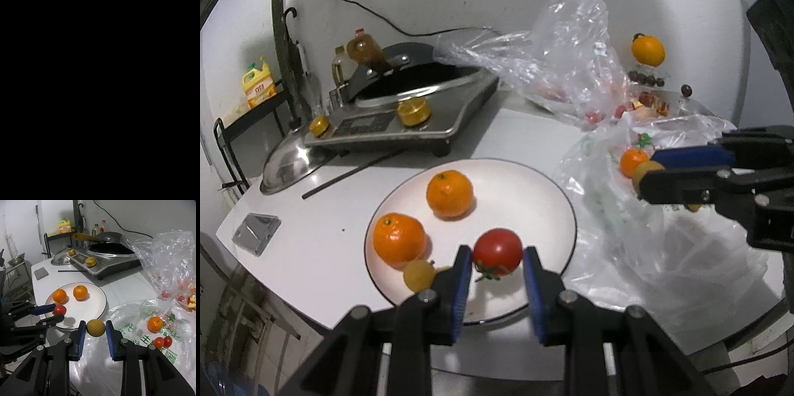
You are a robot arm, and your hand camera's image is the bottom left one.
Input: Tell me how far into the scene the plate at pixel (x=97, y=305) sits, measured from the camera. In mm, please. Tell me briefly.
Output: Close to 259 mm.
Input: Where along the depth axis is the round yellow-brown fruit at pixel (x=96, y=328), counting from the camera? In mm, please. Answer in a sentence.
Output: The depth is 113 mm.
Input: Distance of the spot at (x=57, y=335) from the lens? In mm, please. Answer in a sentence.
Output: I'd estimate 201 mm.
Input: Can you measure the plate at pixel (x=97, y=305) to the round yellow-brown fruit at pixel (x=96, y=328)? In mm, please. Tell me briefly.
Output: Best guess: 147 mm.
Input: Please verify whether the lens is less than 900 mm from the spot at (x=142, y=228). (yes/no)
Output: Yes.
